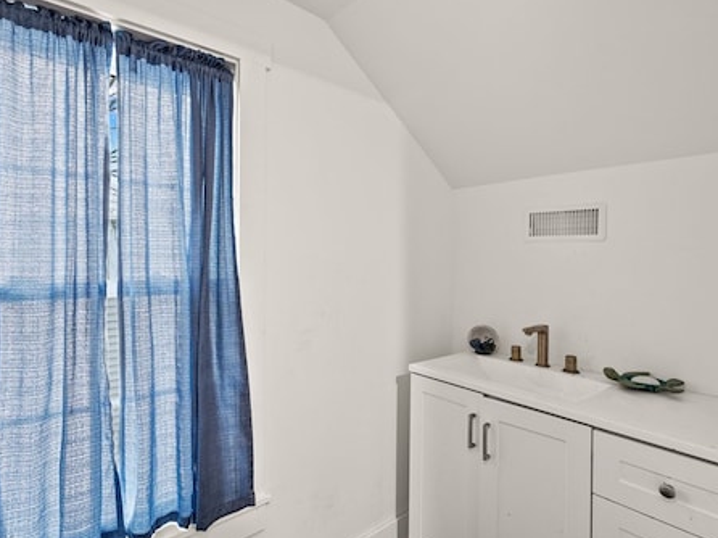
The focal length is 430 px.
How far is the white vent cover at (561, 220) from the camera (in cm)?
199.4
